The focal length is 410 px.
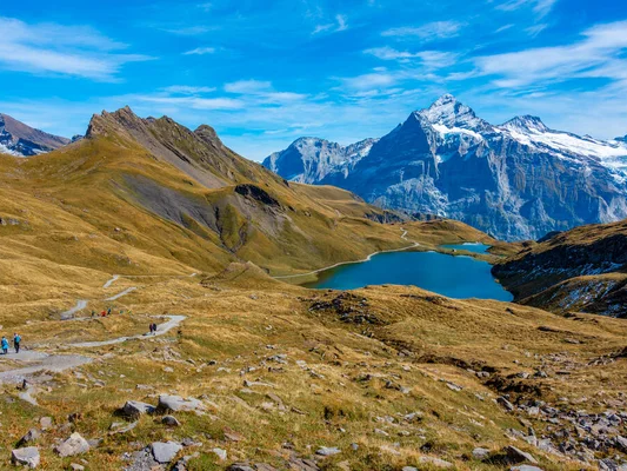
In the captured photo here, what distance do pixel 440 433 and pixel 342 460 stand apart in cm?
970

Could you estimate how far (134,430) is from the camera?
15.7m

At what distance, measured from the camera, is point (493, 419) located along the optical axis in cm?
3078

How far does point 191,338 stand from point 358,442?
1216 inches

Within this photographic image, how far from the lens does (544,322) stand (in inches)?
3050

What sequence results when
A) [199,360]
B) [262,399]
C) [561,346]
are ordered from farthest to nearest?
1. [561,346]
2. [199,360]
3. [262,399]

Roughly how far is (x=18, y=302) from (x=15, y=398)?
4892 centimetres

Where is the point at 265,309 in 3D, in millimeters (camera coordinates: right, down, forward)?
(-8453, 12980, 72171)

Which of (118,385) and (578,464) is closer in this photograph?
(578,464)

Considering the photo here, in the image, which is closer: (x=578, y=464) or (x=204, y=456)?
(x=204, y=456)

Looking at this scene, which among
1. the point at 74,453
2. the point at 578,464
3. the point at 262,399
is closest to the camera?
the point at 74,453

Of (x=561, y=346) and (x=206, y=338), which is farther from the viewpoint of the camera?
(x=561, y=346)

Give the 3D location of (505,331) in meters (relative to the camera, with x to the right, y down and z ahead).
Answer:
(30.27, 15.24, 65.39)

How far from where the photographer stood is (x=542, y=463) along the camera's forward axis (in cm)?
1811

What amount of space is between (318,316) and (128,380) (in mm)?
44271

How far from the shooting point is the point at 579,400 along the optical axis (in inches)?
1284

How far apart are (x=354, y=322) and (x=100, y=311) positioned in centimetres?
3886

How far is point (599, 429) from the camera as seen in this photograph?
91.2ft

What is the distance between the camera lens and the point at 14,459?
41.8 ft

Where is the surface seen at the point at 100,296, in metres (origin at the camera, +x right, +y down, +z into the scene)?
(-37.57, 10.80, 72.52)

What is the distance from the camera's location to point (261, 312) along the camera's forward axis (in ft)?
227

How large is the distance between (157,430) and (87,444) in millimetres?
2375

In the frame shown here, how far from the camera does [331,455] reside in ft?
55.3
